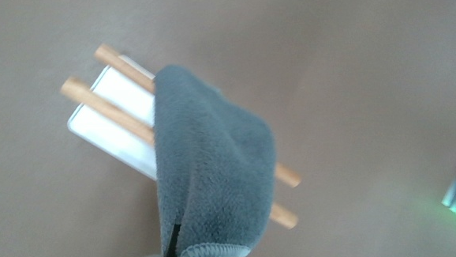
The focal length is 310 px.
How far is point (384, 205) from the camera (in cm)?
48.0
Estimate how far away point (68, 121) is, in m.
0.356
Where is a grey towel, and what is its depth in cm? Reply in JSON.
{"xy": [214, 147], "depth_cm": 16.2}
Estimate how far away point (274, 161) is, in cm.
17.6
